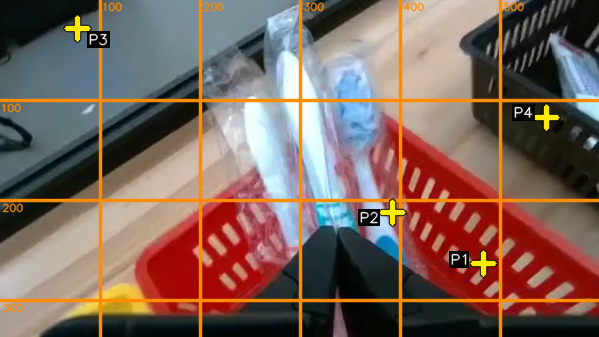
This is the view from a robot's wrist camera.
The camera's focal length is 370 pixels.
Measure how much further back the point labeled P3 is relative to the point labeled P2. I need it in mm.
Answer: around 1645 mm
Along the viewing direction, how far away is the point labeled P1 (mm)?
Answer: around 139 mm
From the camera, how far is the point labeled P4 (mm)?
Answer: around 154 mm
